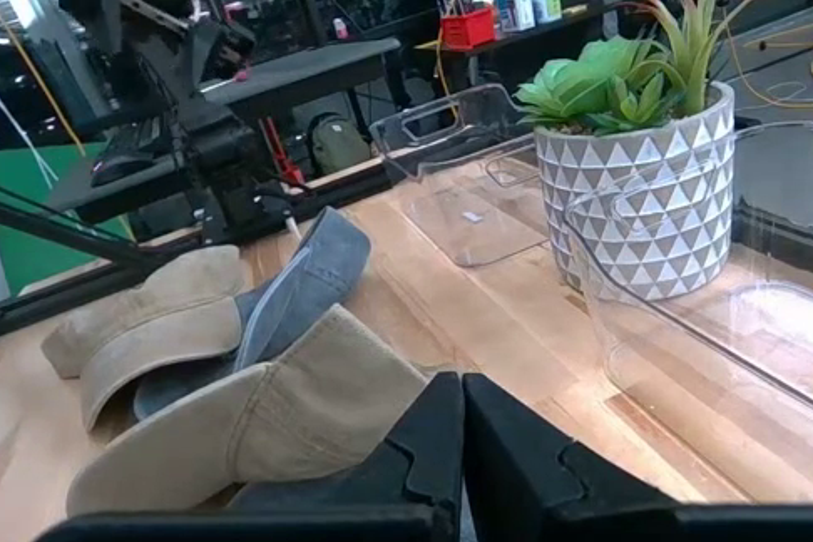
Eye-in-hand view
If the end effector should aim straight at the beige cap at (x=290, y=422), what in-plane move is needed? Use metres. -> left by 0.068 m, down by 0.084 m
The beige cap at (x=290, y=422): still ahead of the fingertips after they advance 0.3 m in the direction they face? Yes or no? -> no
